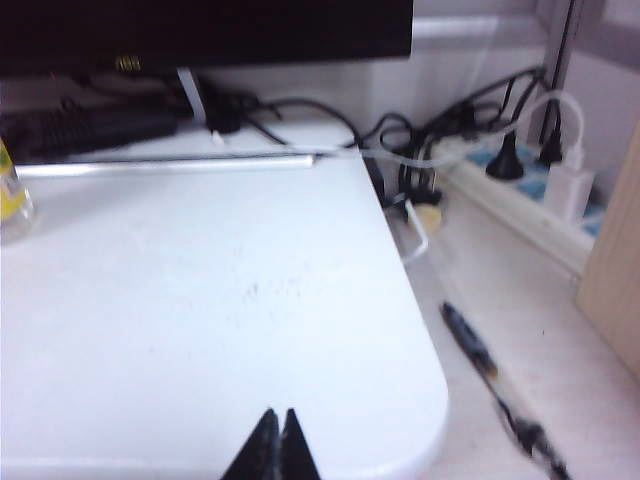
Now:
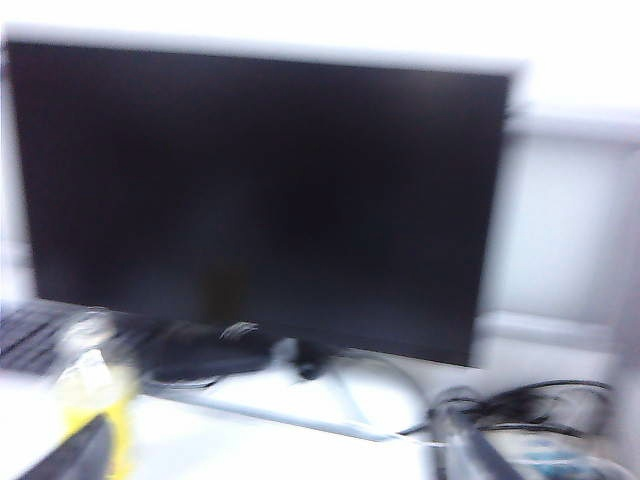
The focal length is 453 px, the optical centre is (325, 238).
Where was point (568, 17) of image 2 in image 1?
out of view
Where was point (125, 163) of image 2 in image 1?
out of view
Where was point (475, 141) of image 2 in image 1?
out of view
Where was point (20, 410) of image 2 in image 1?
out of view
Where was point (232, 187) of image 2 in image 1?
out of view
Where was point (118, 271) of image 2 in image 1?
out of view
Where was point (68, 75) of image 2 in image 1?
out of view
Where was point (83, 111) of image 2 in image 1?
out of view
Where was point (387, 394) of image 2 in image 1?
[319, 133]
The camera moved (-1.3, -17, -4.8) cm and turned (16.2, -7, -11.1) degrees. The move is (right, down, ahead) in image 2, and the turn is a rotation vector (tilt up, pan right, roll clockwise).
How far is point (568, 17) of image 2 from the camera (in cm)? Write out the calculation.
In image 1: out of view, so can't triangulate
Depth ≈ 50.8 cm
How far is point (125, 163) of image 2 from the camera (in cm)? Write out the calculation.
In image 1: out of view, so can't triangulate
Depth ≈ 49.7 cm
